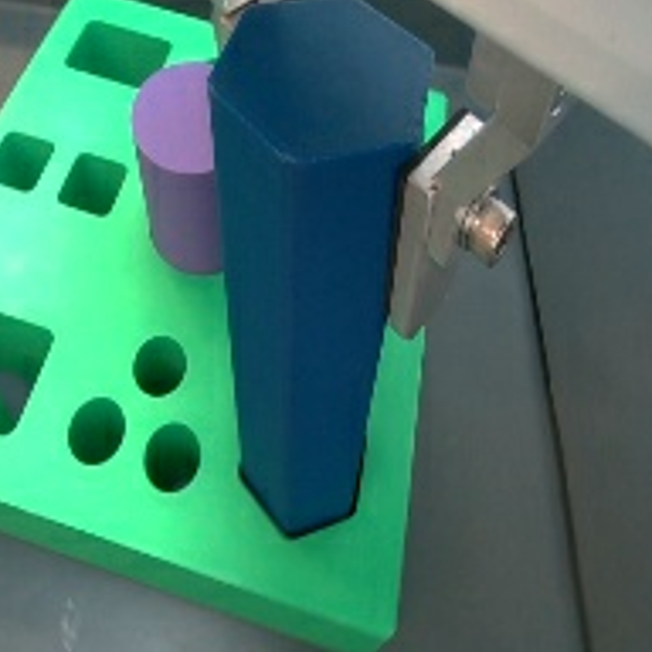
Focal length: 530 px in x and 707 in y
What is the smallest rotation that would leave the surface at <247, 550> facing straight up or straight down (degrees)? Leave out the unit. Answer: 1
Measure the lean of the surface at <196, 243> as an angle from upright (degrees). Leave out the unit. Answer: 1
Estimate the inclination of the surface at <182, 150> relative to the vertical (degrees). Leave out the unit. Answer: 89
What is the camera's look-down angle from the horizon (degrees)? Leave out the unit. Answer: 57
